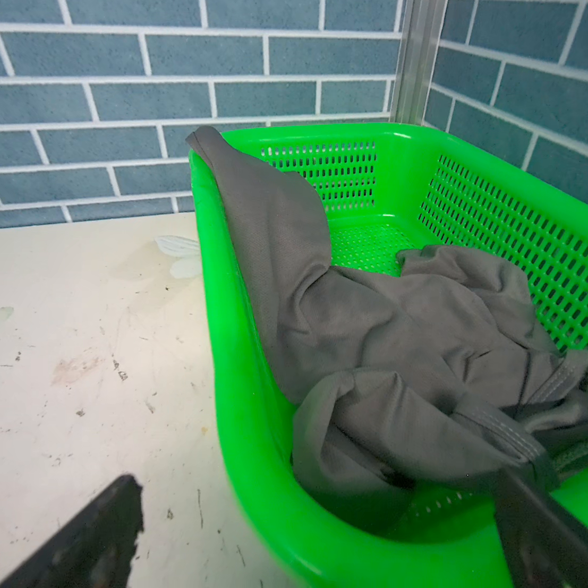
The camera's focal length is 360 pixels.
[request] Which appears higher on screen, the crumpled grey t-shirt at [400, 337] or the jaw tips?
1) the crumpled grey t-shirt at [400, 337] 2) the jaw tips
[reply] 1
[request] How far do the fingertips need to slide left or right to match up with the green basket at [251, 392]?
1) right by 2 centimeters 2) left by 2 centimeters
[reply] 2
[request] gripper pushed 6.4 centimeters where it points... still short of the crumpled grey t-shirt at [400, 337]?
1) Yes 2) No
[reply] 1
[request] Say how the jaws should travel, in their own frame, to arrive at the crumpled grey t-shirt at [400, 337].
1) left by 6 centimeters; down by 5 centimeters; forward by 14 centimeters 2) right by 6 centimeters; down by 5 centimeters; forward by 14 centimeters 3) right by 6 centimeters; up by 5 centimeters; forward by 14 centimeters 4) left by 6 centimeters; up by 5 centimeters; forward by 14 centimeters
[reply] 2
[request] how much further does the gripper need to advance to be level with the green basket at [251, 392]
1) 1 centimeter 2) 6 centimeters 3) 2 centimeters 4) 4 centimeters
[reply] 4
